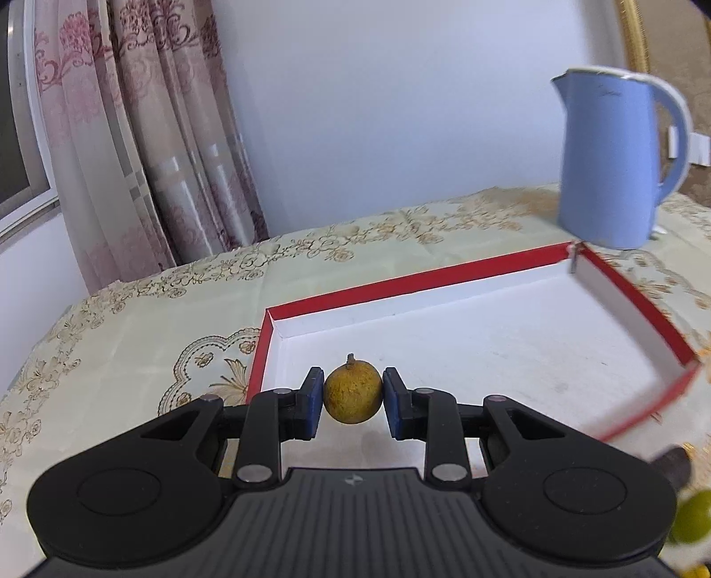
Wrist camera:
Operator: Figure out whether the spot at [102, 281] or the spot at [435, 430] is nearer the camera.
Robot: The spot at [435, 430]
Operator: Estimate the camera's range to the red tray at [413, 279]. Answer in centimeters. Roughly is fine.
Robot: Approximately 30 cm
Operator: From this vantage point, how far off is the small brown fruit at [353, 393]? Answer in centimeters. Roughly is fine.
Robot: Approximately 13 cm
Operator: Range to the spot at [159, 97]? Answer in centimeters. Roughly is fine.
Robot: Approximately 61 cm
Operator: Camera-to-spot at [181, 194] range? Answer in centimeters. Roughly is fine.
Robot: Approximately 74 cm
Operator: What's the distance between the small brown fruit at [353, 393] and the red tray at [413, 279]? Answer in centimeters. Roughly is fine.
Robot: Approximately 18 cm
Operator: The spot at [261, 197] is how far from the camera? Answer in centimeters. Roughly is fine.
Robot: Approximately 122 cm
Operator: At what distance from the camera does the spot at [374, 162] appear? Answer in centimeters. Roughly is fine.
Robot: Approximately 105 cm
